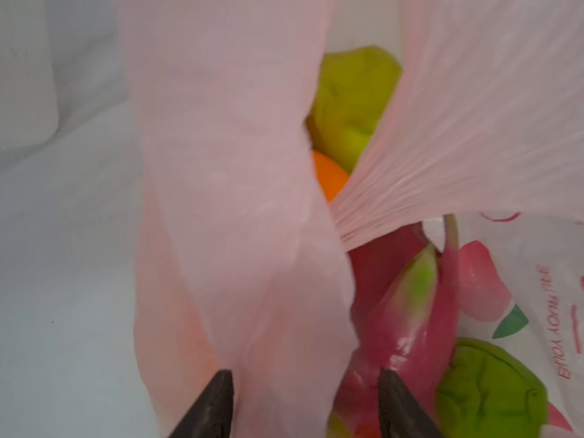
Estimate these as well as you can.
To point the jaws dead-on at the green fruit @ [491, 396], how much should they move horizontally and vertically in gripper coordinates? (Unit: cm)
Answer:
9.9 centimetres to the right, 6.1 centimetres down
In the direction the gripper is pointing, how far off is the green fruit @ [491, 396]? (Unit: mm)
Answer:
39 millimetres
